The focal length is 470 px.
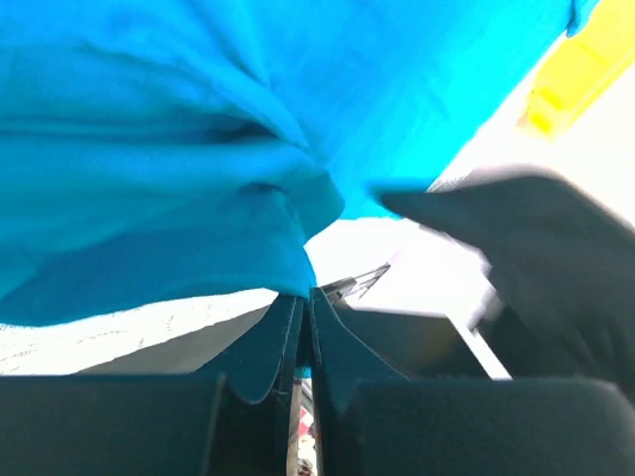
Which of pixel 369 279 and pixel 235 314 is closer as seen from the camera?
pixel 235 314

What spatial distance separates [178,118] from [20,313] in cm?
7.6

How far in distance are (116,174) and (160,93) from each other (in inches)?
1.03

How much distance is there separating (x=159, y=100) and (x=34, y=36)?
3.6 centimetres

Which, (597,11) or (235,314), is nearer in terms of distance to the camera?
(235,314)

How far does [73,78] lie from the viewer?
10.2 cm

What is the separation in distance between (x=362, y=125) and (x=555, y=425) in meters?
0.244

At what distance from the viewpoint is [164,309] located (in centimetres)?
25.4

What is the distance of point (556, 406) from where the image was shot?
0.032 meters

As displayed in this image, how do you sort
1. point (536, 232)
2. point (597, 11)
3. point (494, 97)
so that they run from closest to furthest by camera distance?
1. point (536, 232)
2. point (494, 97)
3. point (597, 11)

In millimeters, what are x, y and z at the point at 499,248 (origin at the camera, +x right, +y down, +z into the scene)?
(70, 4, 182)

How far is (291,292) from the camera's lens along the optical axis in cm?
13.3

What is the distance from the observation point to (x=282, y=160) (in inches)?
6.77

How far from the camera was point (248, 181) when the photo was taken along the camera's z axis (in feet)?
0.553

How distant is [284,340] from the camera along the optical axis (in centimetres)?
9.5

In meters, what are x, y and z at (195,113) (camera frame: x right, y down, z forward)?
(-0.036, -0.036, 0.137)

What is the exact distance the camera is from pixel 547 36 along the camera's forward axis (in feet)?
1.437

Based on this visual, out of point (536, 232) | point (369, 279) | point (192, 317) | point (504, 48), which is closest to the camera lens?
point (536, 232)

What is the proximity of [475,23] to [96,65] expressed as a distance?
23.9 cm

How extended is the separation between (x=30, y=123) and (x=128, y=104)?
0.91 inches

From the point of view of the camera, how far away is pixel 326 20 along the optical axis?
6.46 inches

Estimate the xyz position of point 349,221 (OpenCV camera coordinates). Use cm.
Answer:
(2.7, -1.5, 41.1)
